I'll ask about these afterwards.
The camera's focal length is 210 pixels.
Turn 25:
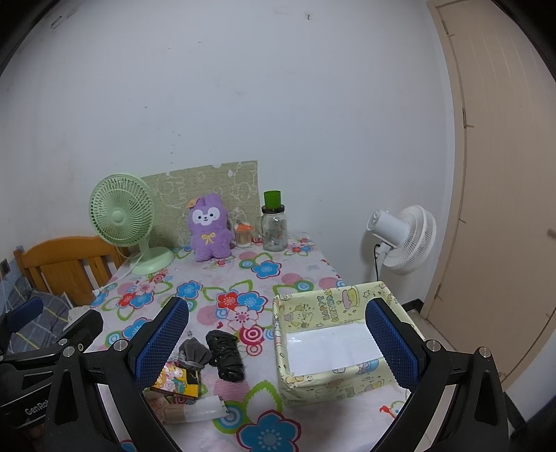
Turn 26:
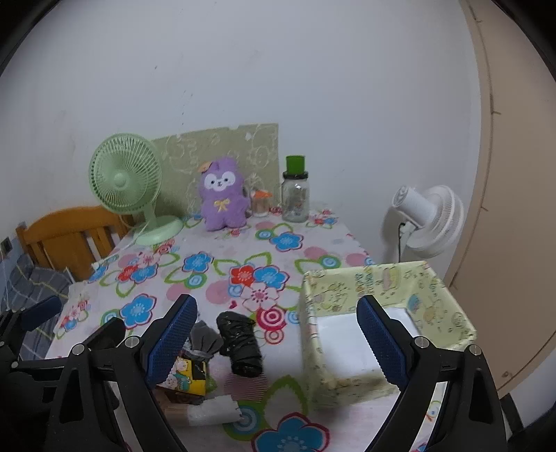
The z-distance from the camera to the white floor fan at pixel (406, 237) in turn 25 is 27.7 in.
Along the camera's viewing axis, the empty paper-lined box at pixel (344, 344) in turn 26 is 10.5 in out.
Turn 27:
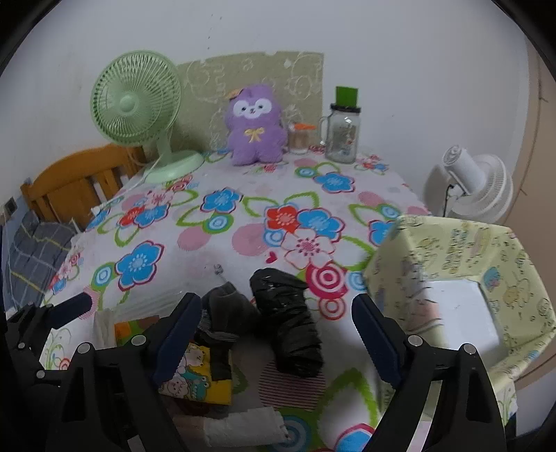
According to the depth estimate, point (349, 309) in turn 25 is 13.8 in from the camera.
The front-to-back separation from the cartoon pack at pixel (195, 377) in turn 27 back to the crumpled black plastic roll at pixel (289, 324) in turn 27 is 1.6 in.
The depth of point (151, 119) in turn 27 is 12.8 in.
